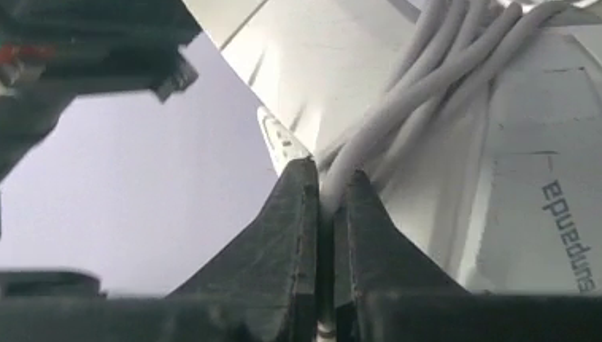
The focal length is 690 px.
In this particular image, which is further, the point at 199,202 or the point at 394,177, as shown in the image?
the point at 199,202

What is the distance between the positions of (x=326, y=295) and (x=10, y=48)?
142mm

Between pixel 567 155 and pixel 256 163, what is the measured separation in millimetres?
698

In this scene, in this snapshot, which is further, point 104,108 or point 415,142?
point 104,108

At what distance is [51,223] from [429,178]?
0.74m

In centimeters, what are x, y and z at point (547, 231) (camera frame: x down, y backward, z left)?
(1.3, -15.3, -5.5)

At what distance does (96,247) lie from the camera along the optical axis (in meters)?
0.84

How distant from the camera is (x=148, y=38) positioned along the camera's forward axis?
23.1 cm

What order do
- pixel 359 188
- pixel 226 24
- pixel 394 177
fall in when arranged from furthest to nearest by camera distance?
pixel 226 24 → pixel 394 177 → pixel 359 188

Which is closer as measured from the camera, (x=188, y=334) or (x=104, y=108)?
(x=188, y=334)

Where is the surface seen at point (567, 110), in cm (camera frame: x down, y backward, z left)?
(-1.4, -15.3, -6.1)

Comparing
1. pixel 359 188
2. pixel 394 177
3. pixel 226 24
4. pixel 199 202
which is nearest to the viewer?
pixel 359 188

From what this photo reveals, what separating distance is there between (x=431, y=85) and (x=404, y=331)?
0.385 ft

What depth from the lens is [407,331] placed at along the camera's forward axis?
0.04 meters

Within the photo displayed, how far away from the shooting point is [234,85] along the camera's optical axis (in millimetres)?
790

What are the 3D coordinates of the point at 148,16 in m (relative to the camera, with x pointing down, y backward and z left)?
(-0.051, -0.224, 0.049)

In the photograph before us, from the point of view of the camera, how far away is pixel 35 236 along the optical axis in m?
0.82

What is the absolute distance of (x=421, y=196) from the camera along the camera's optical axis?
0.15 metres

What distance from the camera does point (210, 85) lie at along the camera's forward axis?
78.3 centimetres

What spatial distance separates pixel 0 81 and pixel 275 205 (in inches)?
4.99

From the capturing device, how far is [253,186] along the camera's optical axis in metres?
0.85

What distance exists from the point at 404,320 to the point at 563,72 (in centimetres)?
13.4

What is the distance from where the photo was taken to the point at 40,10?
197mm
